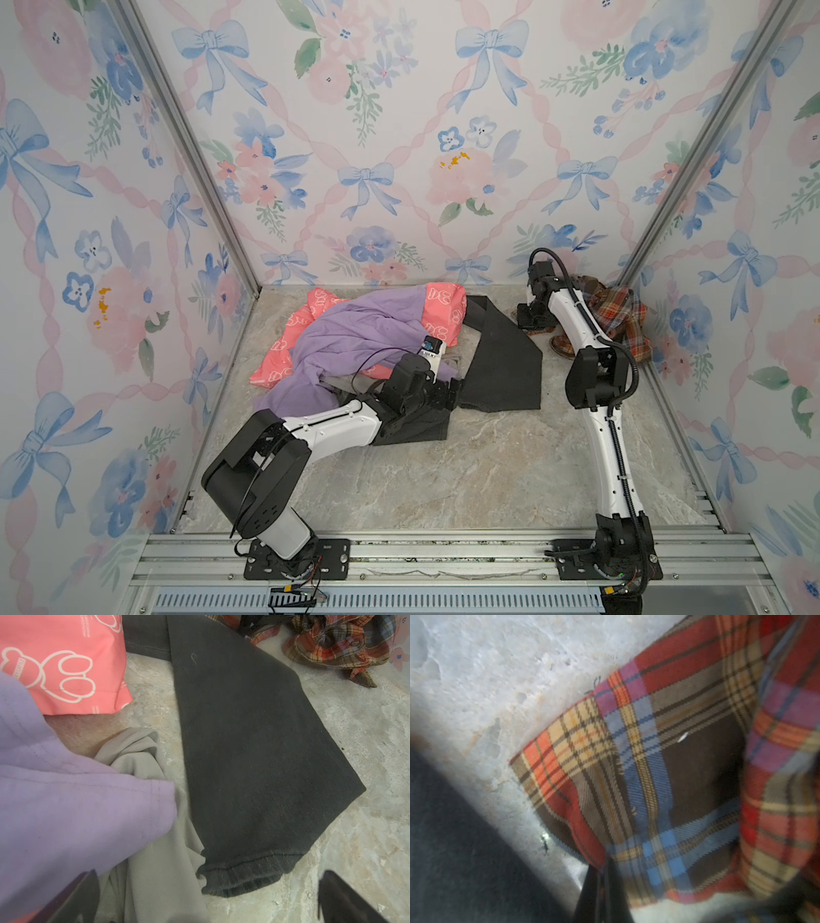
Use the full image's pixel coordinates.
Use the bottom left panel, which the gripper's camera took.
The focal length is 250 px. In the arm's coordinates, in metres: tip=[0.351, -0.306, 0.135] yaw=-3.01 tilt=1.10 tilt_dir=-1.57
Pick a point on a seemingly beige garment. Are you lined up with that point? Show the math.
Seemingly beige garment: pixel (162, 883)
Going straight down, the gripper lands at: (171, 907)
Error right in the picture: about -0.008 m
Error up in the picture: about 0.013 m
Picture right, in the arm's axes = (cos(yaw), sin(yaw)) = (cos(-3.01), sin(-3.01)) = (-0.991, -0.131)
Picture up, in the arm's axes = (-sin(yaw), cos(yaw)) = (0.131, -0.991)
Move = error right * picture right + error up * picture up = -0.008 * (-0.991, -0.131) + 0.013 * (0.131, -0.991) = (0.010, -0.012) m
Goal = tip + move = (0.351, -0.306) + (0.010, -0.012) = (0.361, -0.318) m
Distance to move = sqrt(0.010^2 + (-0.012)^2) = 0.016 m
Lined up (within 0.02 m)? 0.016 < 0.02, so yes
